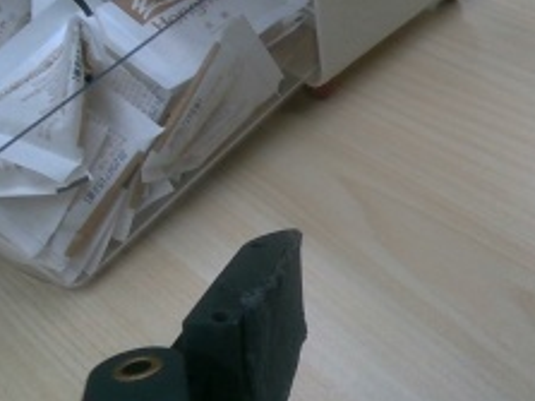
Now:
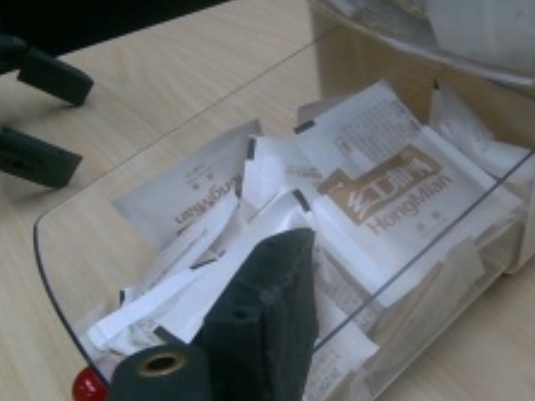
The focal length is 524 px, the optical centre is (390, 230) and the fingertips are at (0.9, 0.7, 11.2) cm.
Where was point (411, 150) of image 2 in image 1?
out of view
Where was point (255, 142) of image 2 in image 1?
out of view
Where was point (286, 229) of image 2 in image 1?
[68, 35]
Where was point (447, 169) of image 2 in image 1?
out of view
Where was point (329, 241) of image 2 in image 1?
[115, 42]
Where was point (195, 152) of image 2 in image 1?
out of view
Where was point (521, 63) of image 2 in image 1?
out of view
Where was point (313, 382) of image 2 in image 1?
[101, 167]
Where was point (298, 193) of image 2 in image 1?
out of view
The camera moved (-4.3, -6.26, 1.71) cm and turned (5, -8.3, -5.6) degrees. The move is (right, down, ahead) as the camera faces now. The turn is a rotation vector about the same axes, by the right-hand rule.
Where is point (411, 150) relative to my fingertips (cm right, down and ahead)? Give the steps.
In image 1: out of view, so can't triangulate
Depth ≈ 21.0 cm
Right of the camera = (x − centre x) × depth / focal length = (411 − 390) × 21.0 / 524 = 0.8 cm
Down from the camera = (y − centre y) × depth / focal length = (150 − 230) × 21.0 / 524 = -3.2 cm
Offset = (right, down, depth) − fingertips = (0.8, -3.2, 21.0) − (0.9, 0.7, 11.2) = (-0.1, -3.9, 9.8) cm
Between the fingers? no
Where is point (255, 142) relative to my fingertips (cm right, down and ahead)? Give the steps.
In image 1: out of view, so can't triangulate
Depth ≈ 22.3 cm
Right of the camera = (x − centre x) × depth / focal length = (255 − 390) × 22.3 / 524 = -5.7 cm
Down from the camera = (y − centre y) × depth / focal length = (142 − 230) × 22.3 / 524 = -3.7 cm
Offset = (right, down, depth) − fingertips = (-5.7, -3.7, 22.3) − (0.9, 0.7, 11.2) = (-6.6, -4.4, 11.1) cm
Between the fingers? no
